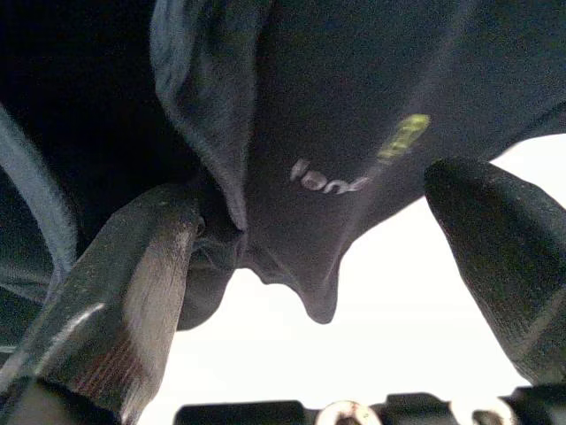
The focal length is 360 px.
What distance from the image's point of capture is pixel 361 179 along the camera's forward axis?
167 millimetres

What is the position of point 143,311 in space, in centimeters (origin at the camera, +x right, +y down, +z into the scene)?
(-2.5, 1.8, 6.2)

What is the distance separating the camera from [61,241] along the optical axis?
7.9 centimetres

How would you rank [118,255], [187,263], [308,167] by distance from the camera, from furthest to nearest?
[308,167], [187,263], [118,255]

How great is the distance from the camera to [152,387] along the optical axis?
0.225 ft

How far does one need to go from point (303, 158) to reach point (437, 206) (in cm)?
5.7

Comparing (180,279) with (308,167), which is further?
(308,167)

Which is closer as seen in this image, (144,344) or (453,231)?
(144,344)

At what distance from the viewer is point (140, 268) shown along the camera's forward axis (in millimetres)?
61

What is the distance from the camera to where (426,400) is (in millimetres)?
61

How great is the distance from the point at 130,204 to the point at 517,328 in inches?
3.23

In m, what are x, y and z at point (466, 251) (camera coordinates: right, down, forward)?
(0.044, 0.010, 0.085)

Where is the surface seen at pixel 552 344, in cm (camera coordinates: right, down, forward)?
(4.6, 2.4, 6.1)

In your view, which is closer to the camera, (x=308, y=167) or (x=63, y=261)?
(x=63, y=261)

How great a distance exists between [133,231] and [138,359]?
0.023 metres

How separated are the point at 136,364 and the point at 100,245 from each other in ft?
0.073

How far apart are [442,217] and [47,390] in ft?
0.304

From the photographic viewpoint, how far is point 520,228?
0.214ft

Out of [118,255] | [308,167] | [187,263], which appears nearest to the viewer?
[118,255]

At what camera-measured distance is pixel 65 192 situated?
0.252 feet

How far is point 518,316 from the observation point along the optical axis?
0.068 m

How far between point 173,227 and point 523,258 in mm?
69

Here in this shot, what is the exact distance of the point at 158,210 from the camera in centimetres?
7.3
